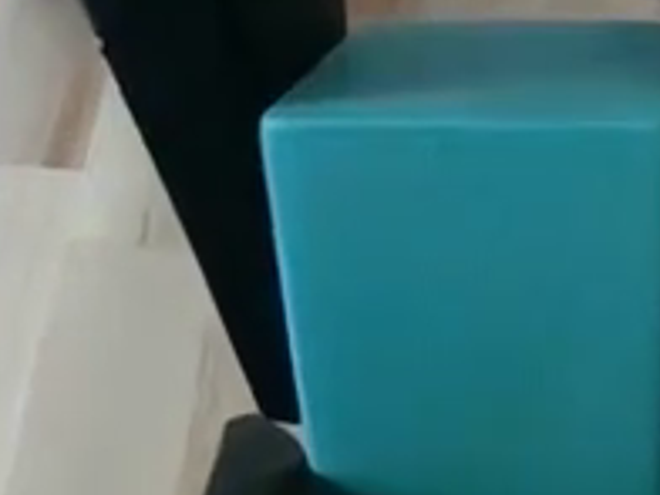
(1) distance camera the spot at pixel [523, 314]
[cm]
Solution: 7.6 cm
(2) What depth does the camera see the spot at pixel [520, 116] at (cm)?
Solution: 7.2 cm
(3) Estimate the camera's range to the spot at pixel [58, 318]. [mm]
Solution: 322 mm
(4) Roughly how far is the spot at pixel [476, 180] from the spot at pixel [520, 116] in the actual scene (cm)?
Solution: 0.5 cm
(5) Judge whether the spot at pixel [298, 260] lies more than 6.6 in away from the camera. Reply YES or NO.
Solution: NO
